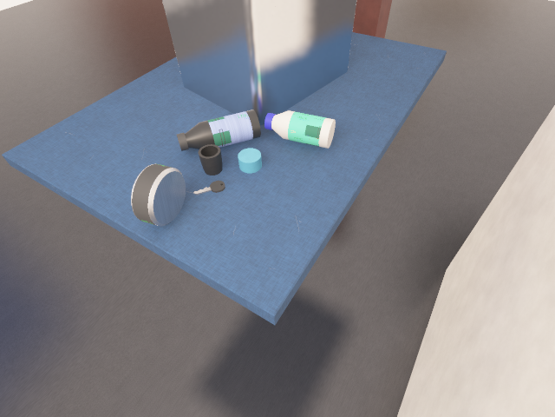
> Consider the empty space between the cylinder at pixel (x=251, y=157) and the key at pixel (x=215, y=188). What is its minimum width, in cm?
about 4.1 cm
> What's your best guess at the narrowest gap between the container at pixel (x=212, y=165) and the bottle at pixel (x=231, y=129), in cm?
about 2.0 cm
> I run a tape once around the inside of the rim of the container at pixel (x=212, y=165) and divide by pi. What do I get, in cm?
about 2.8 cm
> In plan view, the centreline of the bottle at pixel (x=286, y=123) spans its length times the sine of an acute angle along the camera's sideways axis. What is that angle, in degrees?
about 66°
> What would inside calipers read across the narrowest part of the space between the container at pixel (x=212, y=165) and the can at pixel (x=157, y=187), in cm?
about 5.4 cm
